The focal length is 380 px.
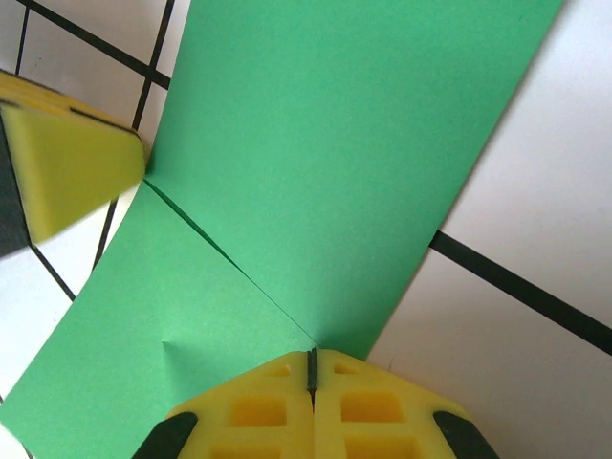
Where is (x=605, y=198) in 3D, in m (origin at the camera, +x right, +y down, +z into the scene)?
(0.050, -0.006, 0.063)

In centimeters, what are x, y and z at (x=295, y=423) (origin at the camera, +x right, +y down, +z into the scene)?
(-0.2, 3.1, 6.1)

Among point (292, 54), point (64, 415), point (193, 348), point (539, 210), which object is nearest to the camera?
point (539, 210)

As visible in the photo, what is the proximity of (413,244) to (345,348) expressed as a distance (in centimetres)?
3.0

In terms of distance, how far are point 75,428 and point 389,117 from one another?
17.5cm

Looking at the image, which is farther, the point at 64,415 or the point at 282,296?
the point at 64,415

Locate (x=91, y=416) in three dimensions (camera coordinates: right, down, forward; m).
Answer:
(-0.086, 0.074, 0.151)

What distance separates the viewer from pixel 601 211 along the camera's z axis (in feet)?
0.207

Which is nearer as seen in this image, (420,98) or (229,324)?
(420,98)

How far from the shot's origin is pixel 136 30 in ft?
0.421

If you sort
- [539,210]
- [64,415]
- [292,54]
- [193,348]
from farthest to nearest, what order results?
[64,415] > [193,348] > [292,54] > [539,210]

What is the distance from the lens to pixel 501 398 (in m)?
0.073

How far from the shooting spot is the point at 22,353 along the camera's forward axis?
0.629 feet

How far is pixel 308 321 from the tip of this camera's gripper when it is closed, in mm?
12

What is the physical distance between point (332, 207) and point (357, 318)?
0.027m

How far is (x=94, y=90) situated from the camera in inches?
5.69

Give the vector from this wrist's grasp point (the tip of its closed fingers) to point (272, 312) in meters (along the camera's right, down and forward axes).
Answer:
(-0.011, -0.013, 0.009)

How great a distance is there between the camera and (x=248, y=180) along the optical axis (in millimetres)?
105

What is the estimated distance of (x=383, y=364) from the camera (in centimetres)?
8.6

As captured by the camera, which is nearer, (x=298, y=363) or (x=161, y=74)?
(x=298, y=363)

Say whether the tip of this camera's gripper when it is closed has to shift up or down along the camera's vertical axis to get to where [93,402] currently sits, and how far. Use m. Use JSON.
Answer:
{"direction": "down", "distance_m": 0.033}

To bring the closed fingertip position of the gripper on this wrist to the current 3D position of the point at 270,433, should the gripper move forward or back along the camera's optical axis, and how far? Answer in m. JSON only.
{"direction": "back", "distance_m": 0.035}

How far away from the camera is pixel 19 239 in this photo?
0.320ft

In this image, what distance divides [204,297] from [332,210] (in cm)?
5.2

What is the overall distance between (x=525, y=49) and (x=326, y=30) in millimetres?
43

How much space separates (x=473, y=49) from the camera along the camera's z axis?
0.237ft
